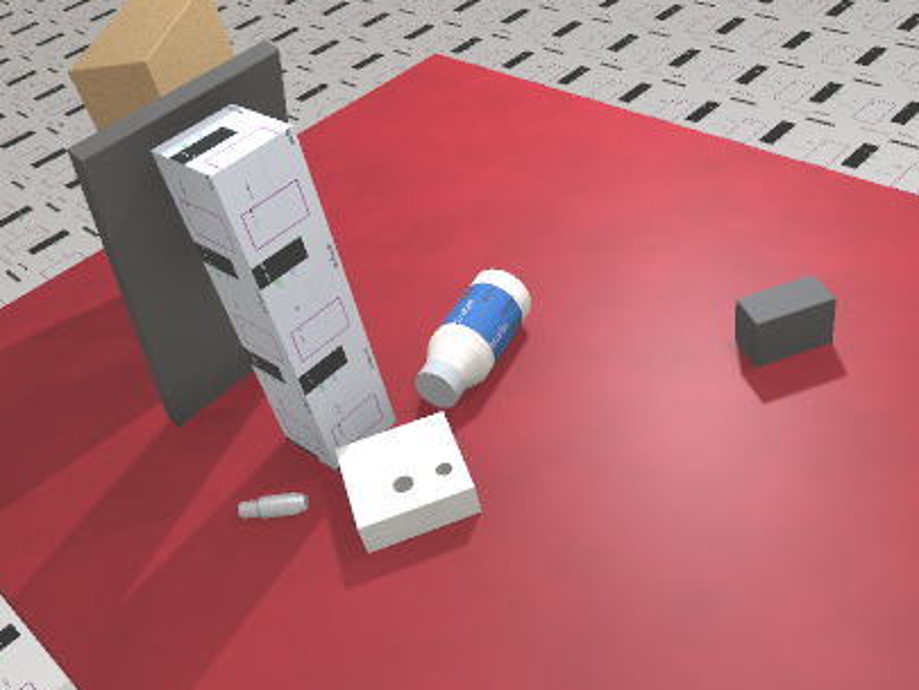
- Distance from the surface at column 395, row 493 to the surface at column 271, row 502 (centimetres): 8.1
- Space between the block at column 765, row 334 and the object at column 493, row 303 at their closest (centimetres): 13.9
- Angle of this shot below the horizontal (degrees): 39
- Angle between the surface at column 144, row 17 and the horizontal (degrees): 0
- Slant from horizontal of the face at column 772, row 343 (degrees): 90
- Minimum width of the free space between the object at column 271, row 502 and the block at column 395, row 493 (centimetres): 2.5
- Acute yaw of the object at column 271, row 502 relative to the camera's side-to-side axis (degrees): 1
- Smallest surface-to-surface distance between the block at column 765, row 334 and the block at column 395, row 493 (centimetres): 19.5
